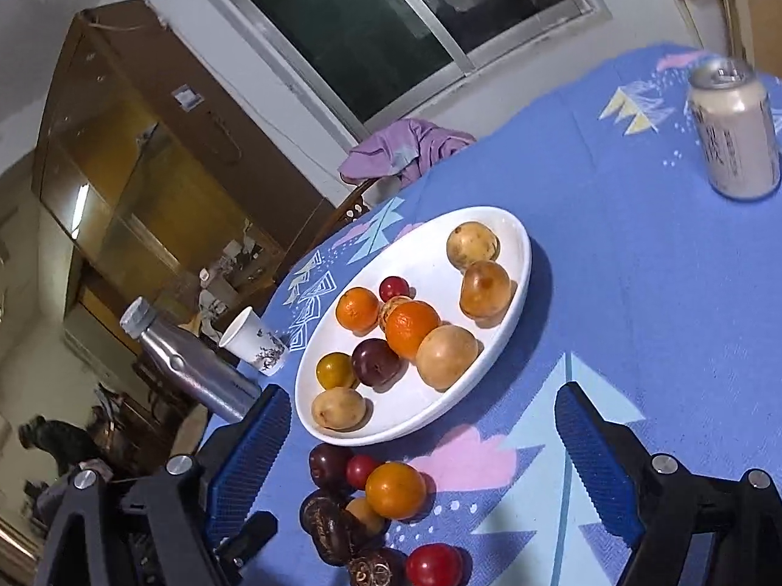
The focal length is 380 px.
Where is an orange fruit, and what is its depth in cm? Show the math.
Location: (410, 321)
Endpoints: (391, 348), (425, 303)
Size in pixels = √((425 − 391)² + (348 − 303)²) = 56 px
True size ≈ 4.4 cm
Depth = focal length × true size ÷ size in pixels = 380 × 4.4 ÷ 56 = 29.9 cm
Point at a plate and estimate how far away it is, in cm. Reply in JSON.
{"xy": [407, 405], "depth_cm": 27.2}
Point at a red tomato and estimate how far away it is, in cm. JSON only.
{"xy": [433, 568], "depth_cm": 14.9}
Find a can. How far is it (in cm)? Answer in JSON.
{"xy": [720, 120], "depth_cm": 16.2}
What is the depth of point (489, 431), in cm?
22.1
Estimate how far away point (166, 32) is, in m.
1.013
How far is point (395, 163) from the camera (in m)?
1.138
